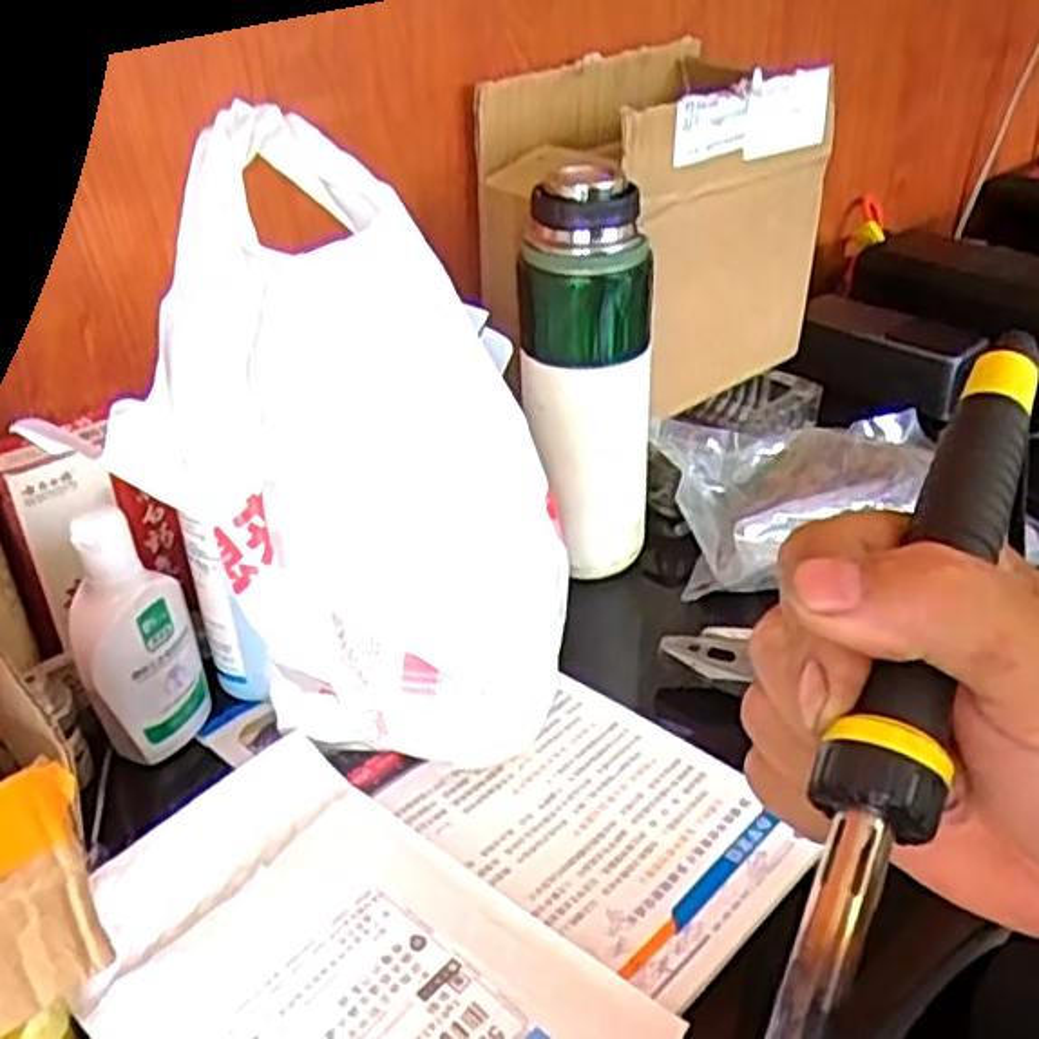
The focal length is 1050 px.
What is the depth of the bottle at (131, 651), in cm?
45.2
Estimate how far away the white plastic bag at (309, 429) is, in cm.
42.6
